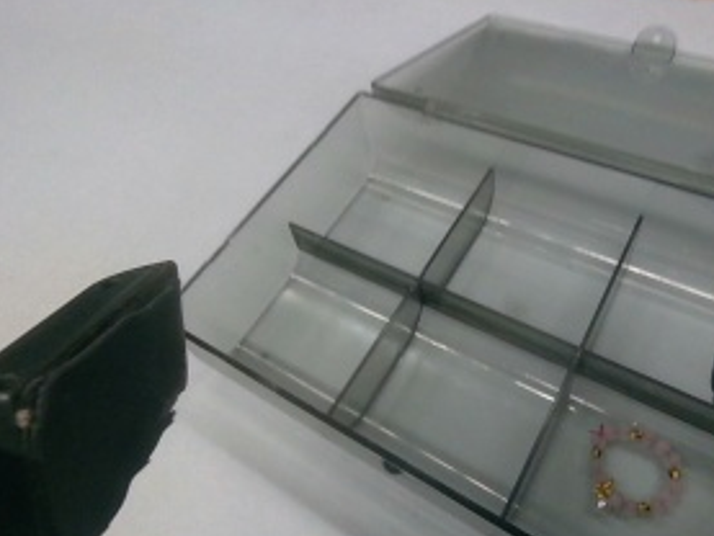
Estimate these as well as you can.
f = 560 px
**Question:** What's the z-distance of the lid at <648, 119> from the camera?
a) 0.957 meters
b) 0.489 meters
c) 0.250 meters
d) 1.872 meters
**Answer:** c

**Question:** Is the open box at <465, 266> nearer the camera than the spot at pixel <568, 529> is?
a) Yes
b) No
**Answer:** b

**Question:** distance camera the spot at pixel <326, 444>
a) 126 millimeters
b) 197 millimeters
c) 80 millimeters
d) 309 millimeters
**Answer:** b

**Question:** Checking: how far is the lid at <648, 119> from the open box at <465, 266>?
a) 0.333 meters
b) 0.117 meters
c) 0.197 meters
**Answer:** b

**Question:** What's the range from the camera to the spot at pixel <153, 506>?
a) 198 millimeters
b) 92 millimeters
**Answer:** a

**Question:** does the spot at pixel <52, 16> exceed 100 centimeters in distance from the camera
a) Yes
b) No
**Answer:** b

